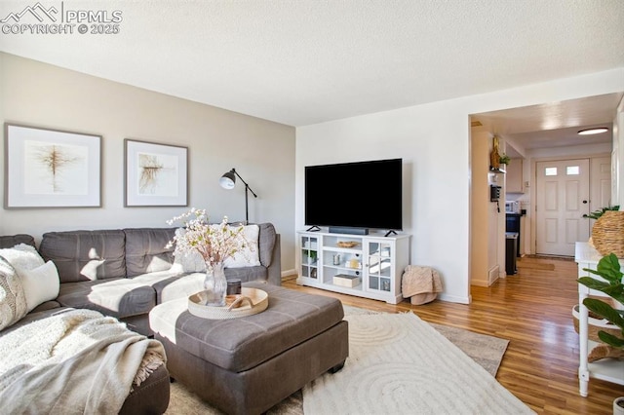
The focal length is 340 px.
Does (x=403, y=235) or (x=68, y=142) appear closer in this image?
(x=68, y=142)

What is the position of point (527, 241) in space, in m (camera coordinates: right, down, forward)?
(4.66, 0.73, 7.37)

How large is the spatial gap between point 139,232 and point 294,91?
82.9 inches

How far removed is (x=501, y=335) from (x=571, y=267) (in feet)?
13.7

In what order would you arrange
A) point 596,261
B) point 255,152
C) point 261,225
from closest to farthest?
point 596,261 → point 261,225 → point 255,152

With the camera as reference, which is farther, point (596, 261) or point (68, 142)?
point (68, 142)

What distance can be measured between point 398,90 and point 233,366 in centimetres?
309

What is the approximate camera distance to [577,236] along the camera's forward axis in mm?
6891

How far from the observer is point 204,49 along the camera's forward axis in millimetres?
2635

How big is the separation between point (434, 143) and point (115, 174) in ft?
11.4

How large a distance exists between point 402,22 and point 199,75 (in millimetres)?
1894

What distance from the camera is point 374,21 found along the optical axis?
7.35ft

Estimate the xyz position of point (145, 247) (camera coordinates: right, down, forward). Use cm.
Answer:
(-156, 38, 320)

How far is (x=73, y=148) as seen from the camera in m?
3.05

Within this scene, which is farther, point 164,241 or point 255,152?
point 255,152

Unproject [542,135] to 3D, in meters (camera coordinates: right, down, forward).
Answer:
(3.92, -1.22, 5.80)

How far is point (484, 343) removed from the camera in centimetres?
274

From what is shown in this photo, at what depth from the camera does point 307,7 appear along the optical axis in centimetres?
206

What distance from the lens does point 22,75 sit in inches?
110

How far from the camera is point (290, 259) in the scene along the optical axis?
5195mm

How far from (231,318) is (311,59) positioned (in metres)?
2.10

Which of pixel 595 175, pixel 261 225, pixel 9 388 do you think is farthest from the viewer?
pixel 595 175

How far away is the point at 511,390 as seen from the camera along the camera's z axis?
6.82 feet
